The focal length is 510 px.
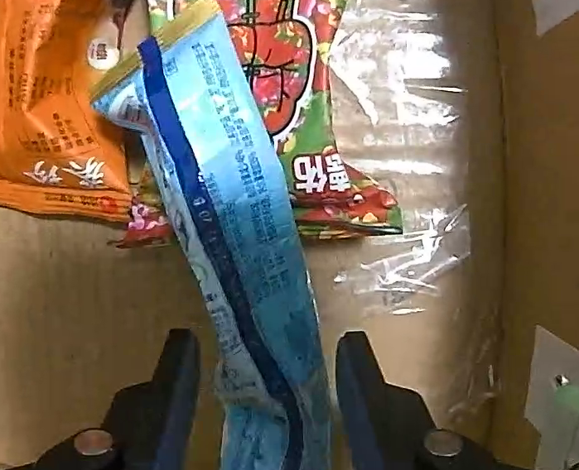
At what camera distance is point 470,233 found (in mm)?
157

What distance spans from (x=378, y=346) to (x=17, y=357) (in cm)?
13.8

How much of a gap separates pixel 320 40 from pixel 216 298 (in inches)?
2.83

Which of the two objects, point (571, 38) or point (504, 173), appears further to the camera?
point (504, 173)

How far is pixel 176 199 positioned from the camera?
0.125m

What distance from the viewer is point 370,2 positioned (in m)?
0.150

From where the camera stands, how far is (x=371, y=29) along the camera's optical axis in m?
0.151

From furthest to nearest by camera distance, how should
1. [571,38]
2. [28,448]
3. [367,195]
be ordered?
[28,448]
[367,195]
[571,38]

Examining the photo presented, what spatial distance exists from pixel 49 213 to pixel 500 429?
0.566 ft

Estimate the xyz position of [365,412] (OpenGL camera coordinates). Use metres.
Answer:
(0.014, -0.033, -0.089)

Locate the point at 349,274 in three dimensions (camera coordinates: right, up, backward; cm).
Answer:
(1.9, -1.2, -16.0)

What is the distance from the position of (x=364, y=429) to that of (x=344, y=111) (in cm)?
9.9

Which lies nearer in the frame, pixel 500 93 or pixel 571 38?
pixel 571 38

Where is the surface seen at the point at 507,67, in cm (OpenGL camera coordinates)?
(6.9, 5.2, -14.5)

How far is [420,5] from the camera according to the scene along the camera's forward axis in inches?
5.90

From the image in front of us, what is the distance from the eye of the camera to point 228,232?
123 mm

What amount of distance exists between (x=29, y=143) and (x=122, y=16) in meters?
0.053

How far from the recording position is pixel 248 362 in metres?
0.134

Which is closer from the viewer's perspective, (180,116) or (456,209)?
(180,116)

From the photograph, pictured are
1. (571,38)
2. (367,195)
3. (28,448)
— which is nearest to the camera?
(571,38)

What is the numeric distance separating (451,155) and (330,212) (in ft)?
0.160

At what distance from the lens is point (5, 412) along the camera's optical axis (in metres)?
0.180

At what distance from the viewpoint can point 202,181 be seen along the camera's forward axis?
0.119m
